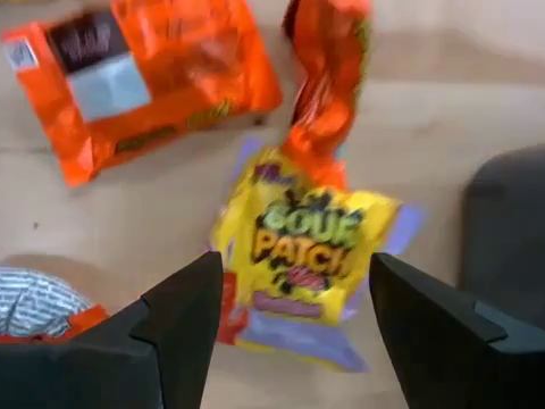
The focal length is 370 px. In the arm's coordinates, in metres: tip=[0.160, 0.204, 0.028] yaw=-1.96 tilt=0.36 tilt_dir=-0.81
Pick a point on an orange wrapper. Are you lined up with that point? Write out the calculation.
Orange wrapper: at (136, 72)
Spot straight below the gripper: (285, 259)
Offset right in the picture ≈ -0.050 m
Offset up in the picture ≈ 0.063 m
Picture right, in the arm's axes = (cos(yaw), sin(yaw)) = (cos(-1.96), sin(-1.96)) = (-0.379, -0.925)
Picture up, in the arm's axes = (-sin(yaw), cos(yaw)) = (0.925, -0.379)
Move = offset right · picture right + offset up · picture up = -0.050 · (-0.379, -0.925) + 0.063 · (0.925, -0.379) = (0.077, 0.022) m
Goal = tip + move = (0.160, 0.204) + (0.077, 0.022) = (0.237, 0.226) m
Distance to move = √(0.077² + 0.022²) = 0.080 m
Lined up (within 0.02 m)? 0.080 ≥ 0.02, so no
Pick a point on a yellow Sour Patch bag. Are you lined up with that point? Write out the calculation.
Yellow Sour Patch bag: at (299, 234)
Spot straight below the gripper: (285, 259)
Offset right in the picture ≈ 0.006 m
Offset up in the picture ≈ 0.009 m
Picture right, in the arm's axes = (cos(yaw), sin(yaw)) = (cos(-1.96), sin(-1.96)) = (-0.379, -0.925)
Picture up, in the arm's axes = (-sin(yaw), cos(yaw)) = (0.925, -0.379)
Move = offset right · picture right + offset up · picture up = 0.006 · (-0.379, -0.925) + 0.009 · (0.925, -0.379) = (0.006, -0.009) m
Goal = tip + move = (0.160, 0.204) + (0.006, -0.009) = (0.166, 0.195) m
Distance to move = √(0.006² + (-0.009)²) = 0.011 m
Lined up (within 0.02 m)? 0.011 < 0.02, so yes
